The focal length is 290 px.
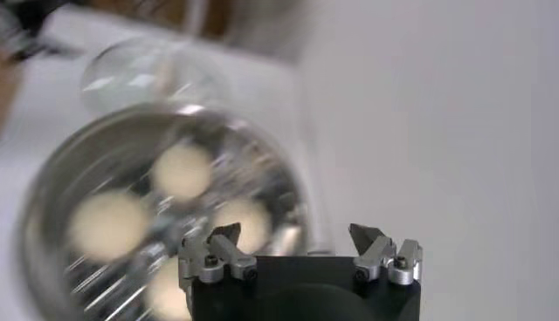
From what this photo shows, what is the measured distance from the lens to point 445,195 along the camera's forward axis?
383 millimetres

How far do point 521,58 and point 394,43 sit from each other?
21.5cm

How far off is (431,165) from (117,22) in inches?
29.23

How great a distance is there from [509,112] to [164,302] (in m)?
0.43

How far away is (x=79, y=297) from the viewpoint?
292 mm

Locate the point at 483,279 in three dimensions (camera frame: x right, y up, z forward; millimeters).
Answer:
(232, -136, 327)

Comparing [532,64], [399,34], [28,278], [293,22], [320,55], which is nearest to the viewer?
[28,278]

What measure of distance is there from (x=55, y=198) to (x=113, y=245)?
0.254 feet

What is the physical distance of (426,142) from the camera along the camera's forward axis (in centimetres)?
41.8

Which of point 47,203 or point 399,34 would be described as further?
point 399,34

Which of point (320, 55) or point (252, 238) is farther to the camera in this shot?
point (320, 55)

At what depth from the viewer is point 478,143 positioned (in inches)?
13.76

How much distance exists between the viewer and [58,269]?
287 millimetres

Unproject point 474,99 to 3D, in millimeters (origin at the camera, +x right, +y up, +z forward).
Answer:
(243, 80, 360)

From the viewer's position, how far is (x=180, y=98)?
63.2cm

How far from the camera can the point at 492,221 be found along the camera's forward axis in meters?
0.33

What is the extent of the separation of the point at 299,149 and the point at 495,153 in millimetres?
426

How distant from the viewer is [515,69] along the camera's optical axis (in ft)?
1.05

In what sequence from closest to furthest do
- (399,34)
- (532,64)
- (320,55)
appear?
(532,64) < (399,34) < (320,55)

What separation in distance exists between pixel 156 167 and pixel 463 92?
0.41m

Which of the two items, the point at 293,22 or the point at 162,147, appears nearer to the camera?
the point at 162,147

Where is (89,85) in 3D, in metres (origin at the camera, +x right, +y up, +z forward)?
(-0.389, 0.155, 0.571)

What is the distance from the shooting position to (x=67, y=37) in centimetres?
60.4
